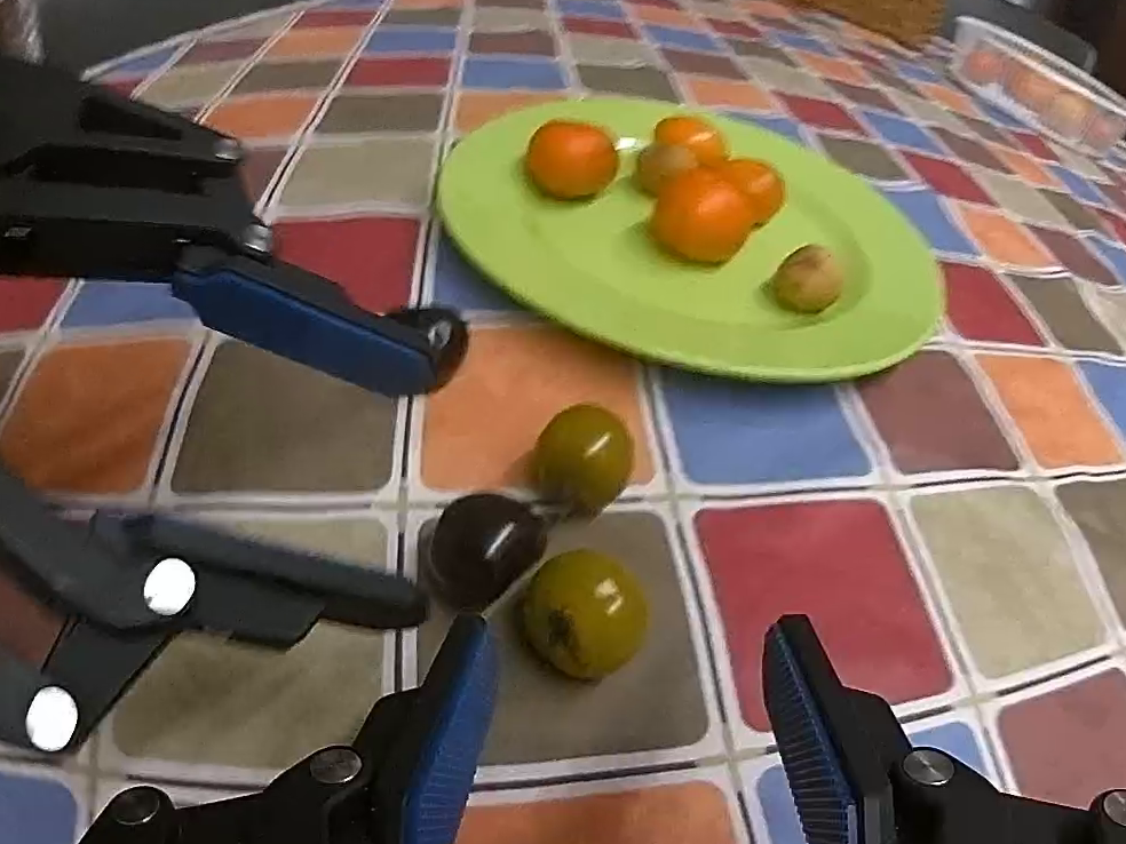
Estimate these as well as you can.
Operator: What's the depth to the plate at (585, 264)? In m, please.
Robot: 0.265 metres, roughly.
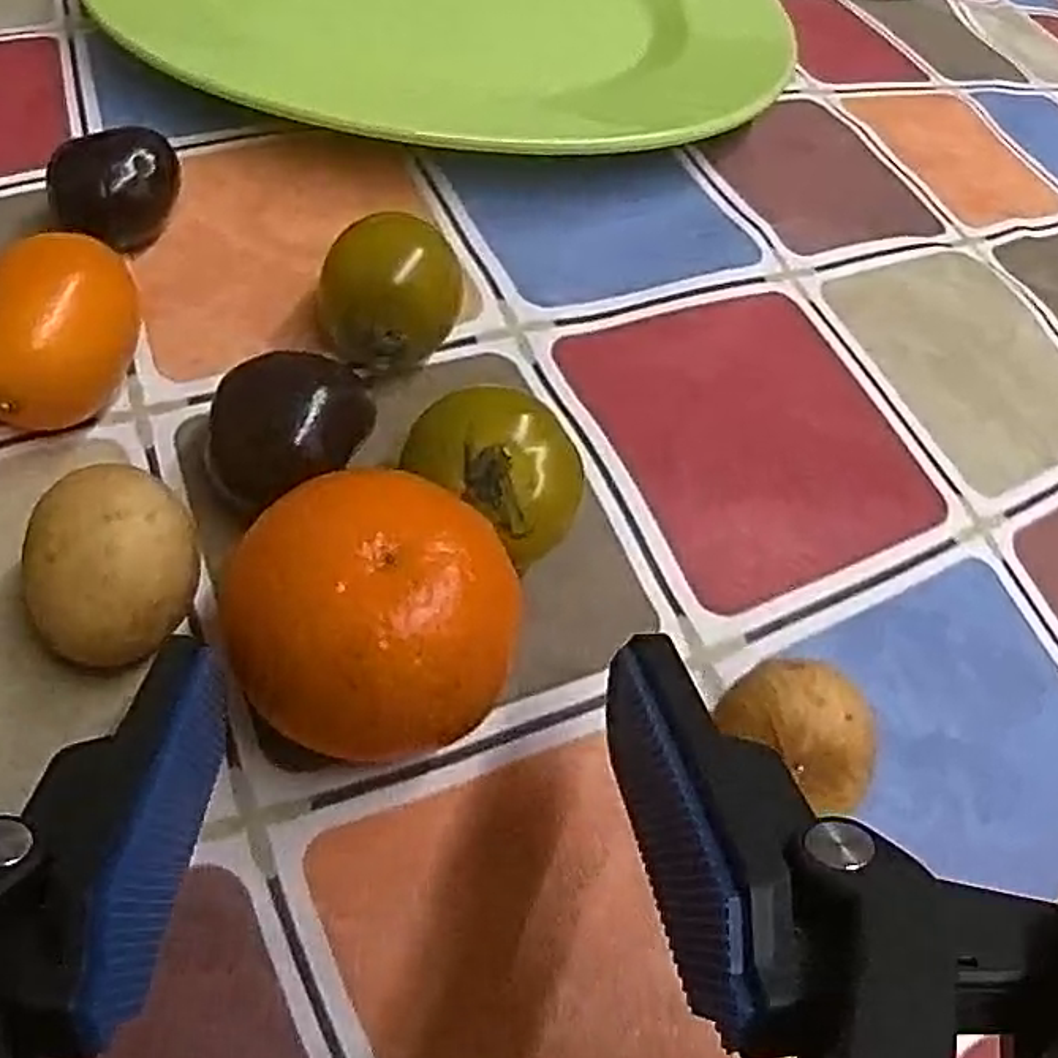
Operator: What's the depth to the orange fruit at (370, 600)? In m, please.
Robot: 0.117 metres, roughly.
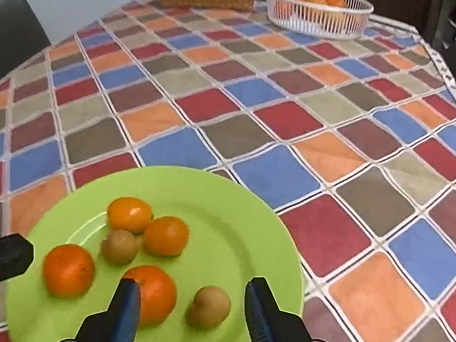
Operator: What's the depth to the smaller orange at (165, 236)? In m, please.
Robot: 0.235 metres, roughly.
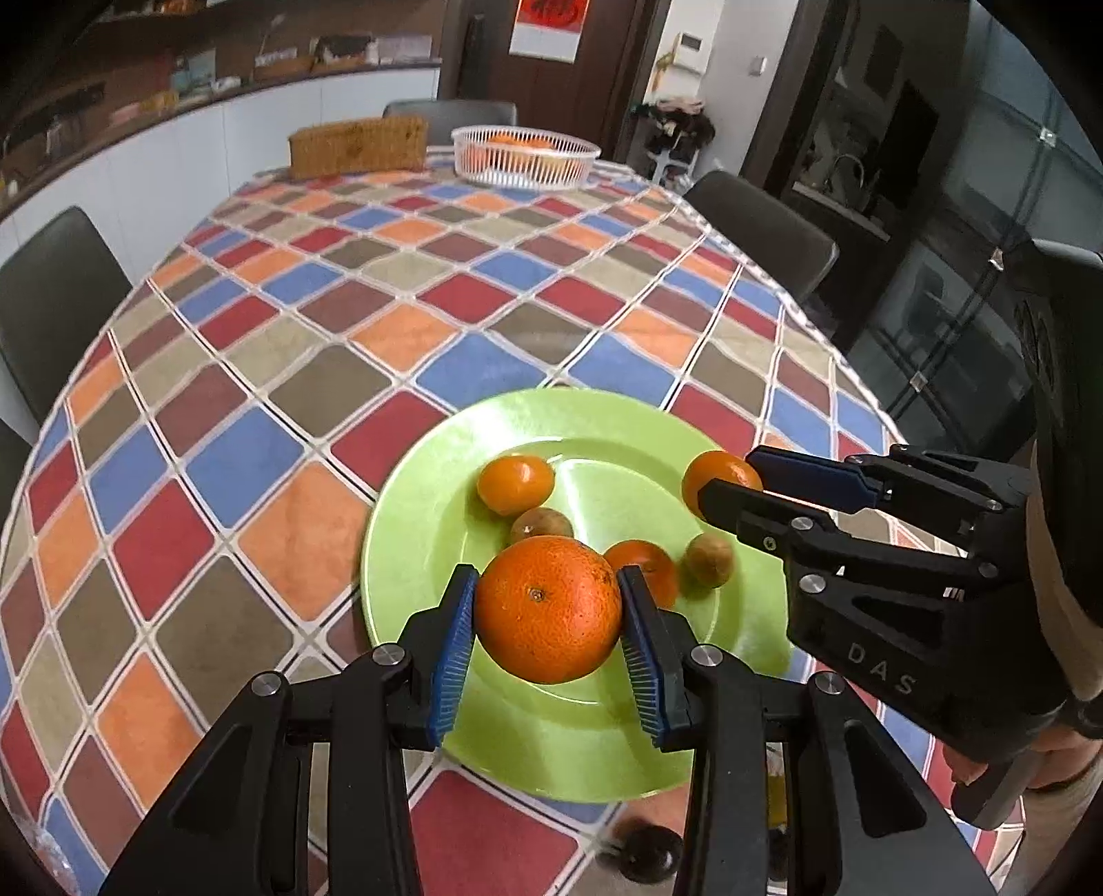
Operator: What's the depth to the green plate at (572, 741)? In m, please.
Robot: 0.145 metres, roughly.
